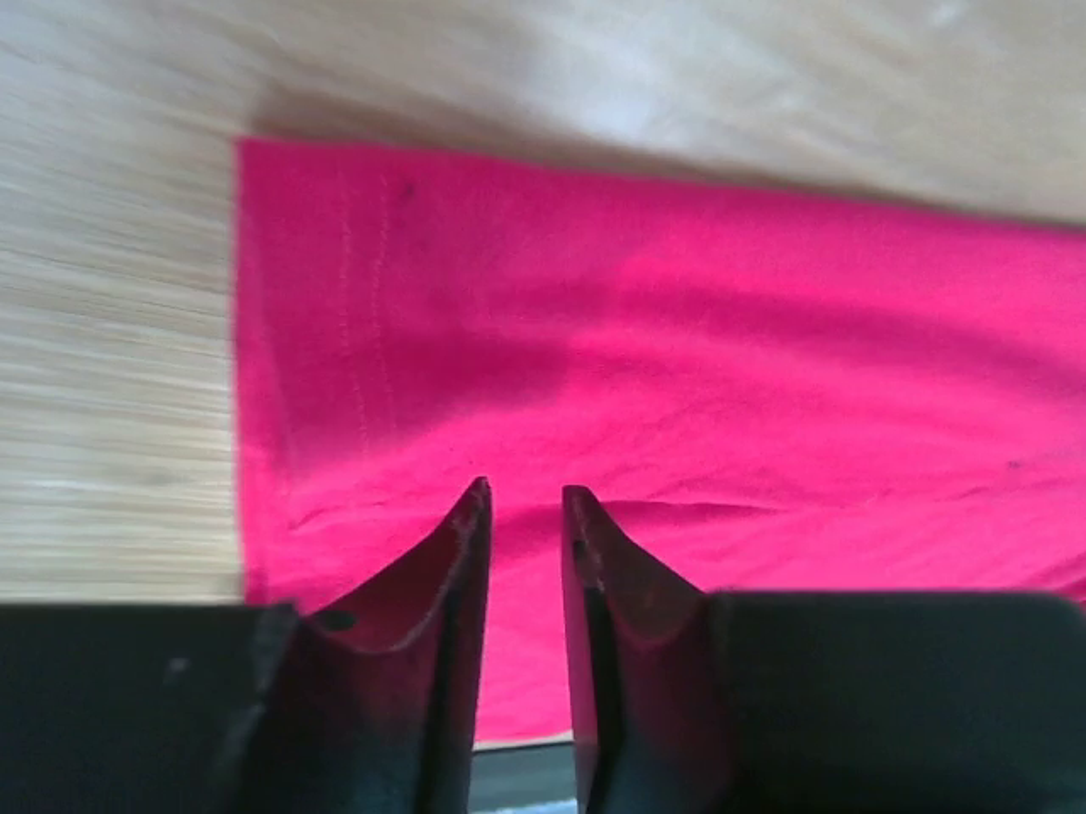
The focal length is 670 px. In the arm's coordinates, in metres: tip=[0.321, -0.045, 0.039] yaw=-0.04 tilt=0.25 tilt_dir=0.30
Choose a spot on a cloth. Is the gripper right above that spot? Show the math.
Cloth: pixel (811, 390)
Where the gripper would land: (506, 414)
Error right in the image ~ 0.087 m
Error up in the image ~ -0.011 m (as if seen from straight overhead; perspective puts the point's pixel above the landing spot)
Image right, in the arm's axes = (cos(yaw), sin(yaw)) = (cos(-0.04), sin(-0.04)) = (0.999, -0.040)
Image up, in the arm's axes = (-sin(yaw), cos(yaw)) = (0.040, 0.999)
Move = error right * image right + error up * image up = 0.087 * (0.999, -0.040) + (-0.011) * (0.040, 0.999) = (0.086, -0.014) m
Target = tip + move = (0.321, -0.045) + (0.086, -0.014) = (0.407, -0.059) m
Distance to move = sqrt(0.086**2 + (-0.014)**2) = 0.087 m
Lined up (within 0.02 m)? 0.087 >= 0.02, so no
